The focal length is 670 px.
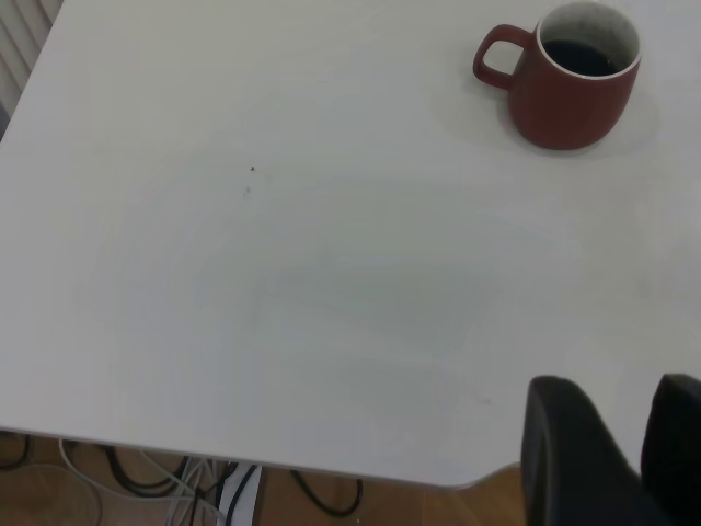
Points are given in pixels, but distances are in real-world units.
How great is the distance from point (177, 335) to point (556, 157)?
34.3cm

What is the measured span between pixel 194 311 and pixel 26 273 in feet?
0.452

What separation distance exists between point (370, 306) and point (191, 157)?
20.4 centimetres

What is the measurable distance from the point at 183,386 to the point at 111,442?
6.1cm

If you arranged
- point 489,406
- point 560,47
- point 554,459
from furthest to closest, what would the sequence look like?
point 560,47 > point 489,406 > point 554,459

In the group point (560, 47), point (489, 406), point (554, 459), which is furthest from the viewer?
point (560, 47)

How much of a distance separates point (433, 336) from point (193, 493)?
112.6 centimetres

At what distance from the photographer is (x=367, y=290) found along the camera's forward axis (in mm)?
522

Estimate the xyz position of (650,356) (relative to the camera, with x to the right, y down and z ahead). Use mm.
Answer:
(215, 63, 499)

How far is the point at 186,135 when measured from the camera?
582mm

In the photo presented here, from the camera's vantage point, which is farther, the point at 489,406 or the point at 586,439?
the point at 489,406

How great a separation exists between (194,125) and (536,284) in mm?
319

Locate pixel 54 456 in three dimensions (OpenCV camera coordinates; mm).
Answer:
(-690, 422, 1541)

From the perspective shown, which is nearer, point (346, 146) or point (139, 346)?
point (139, 346)

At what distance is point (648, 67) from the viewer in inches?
23.92

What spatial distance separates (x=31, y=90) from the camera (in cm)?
60.3

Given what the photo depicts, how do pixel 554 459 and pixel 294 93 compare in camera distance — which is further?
pixel 294 93

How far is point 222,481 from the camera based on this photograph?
1467mm

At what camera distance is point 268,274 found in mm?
529

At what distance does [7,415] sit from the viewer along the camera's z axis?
485 mm

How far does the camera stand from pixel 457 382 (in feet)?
1.615

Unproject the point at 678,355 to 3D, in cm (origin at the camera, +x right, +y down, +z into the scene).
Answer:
(23.6, 6.2, 50.0)

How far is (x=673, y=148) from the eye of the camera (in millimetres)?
573
